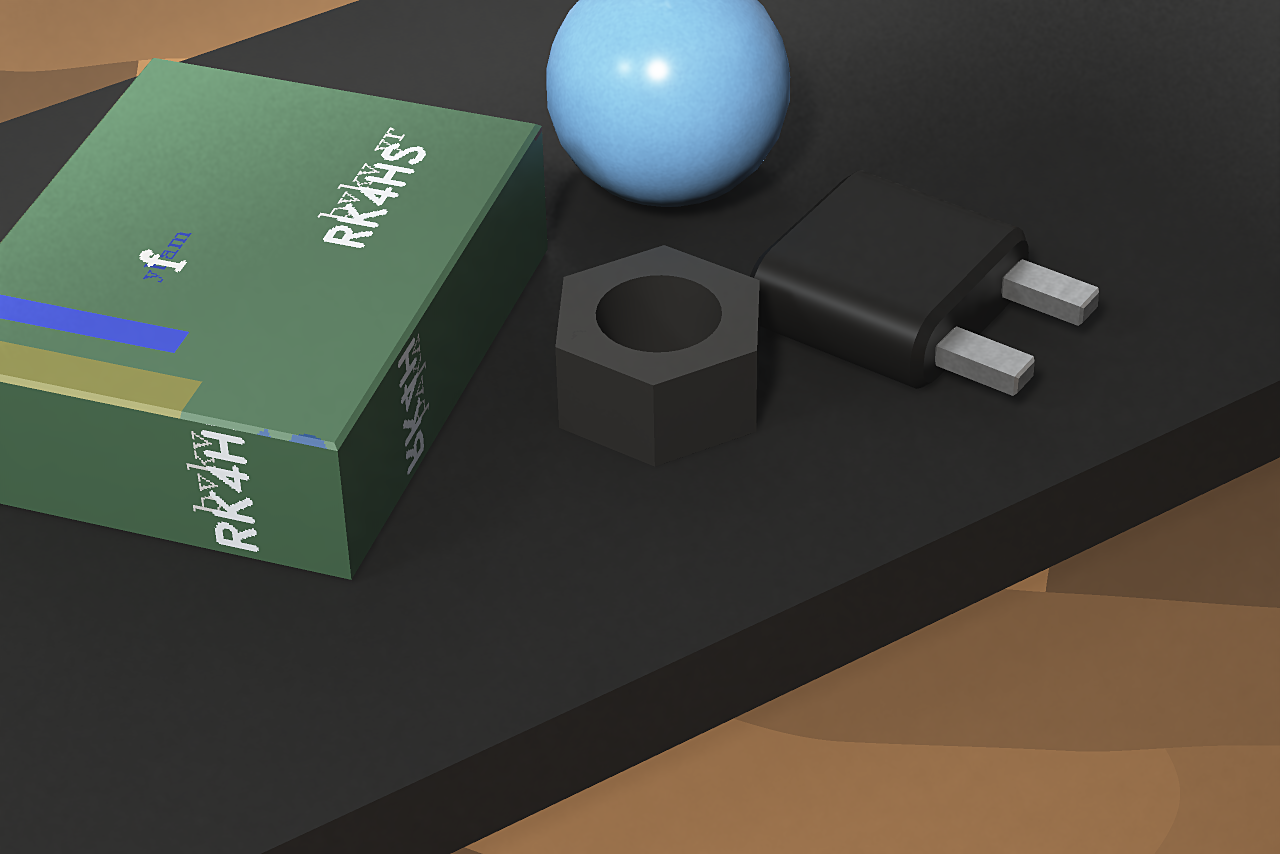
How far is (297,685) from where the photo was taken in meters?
0.452

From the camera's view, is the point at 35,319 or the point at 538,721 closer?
the point at 538,721

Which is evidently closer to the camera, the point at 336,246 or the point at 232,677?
the point at 232,677

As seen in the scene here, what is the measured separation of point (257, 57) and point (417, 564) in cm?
15.0

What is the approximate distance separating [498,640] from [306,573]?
3.4 centimetres

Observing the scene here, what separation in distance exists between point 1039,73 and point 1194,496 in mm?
104

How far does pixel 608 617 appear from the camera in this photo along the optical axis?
462 millimetres

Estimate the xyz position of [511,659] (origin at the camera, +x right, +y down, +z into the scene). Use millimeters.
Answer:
(-19, 35, 455)

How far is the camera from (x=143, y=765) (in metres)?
0.440

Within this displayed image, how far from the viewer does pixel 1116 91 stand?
569 mm

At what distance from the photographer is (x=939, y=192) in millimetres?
545

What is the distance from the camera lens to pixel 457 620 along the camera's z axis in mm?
462

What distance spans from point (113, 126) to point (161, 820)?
138mm

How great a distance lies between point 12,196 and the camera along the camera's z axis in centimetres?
55.0

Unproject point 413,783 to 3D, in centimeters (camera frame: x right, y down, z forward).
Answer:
(-3.2, 5.1, 43.6)

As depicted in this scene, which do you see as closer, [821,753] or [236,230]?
[821,753]

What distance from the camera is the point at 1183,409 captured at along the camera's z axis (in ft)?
1.631
